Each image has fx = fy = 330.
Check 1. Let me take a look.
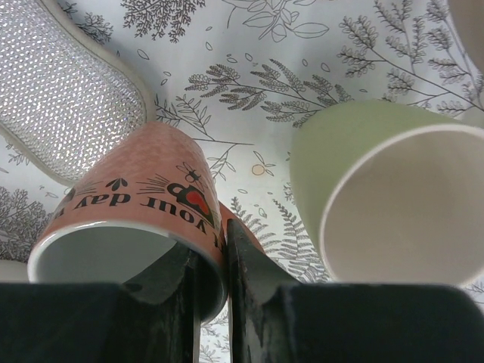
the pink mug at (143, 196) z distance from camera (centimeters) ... 11.0
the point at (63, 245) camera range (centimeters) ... 12.4
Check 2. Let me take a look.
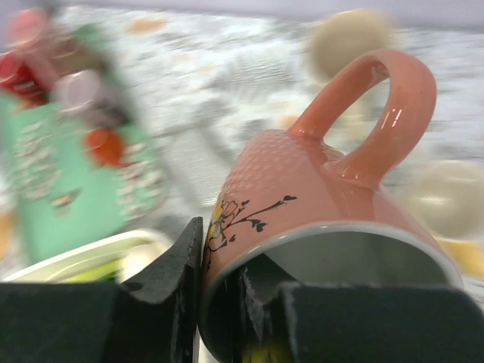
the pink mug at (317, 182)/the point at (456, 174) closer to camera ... pink mug at (317, 182)
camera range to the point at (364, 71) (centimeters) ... 11.6
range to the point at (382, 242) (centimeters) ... 13.2
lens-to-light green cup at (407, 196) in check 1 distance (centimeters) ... 18.3
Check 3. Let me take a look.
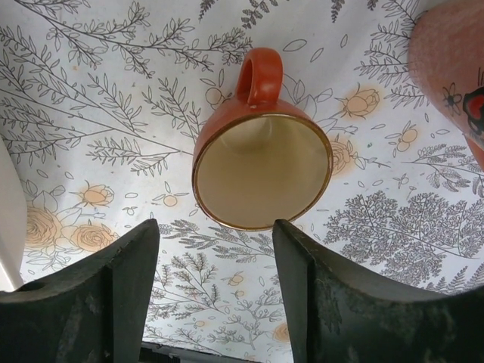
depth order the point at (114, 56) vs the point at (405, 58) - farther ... point at (405, 58)
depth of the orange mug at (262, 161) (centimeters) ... 17.3
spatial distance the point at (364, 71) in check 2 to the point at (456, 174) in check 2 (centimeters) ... 37.8
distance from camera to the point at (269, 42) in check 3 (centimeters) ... 17.0
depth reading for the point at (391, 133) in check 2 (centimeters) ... 9.1
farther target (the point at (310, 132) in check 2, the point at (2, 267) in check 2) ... point at (2, 267) in check 2
